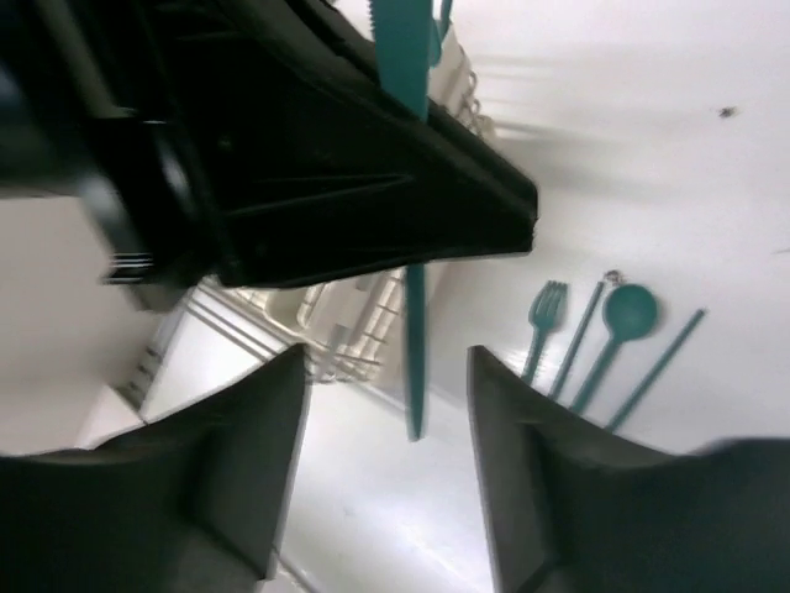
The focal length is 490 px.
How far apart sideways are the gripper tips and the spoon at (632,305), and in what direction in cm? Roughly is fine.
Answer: Around 19 centimetres to the right.
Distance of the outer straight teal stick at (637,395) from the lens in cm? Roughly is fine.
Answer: Somewhere near 38 centimetres.
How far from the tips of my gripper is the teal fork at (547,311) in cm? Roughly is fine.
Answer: 31 centimetres.
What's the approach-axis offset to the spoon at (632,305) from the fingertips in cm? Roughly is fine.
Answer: Looks like 16 centimetres.
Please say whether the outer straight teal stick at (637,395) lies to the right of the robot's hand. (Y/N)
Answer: Y.
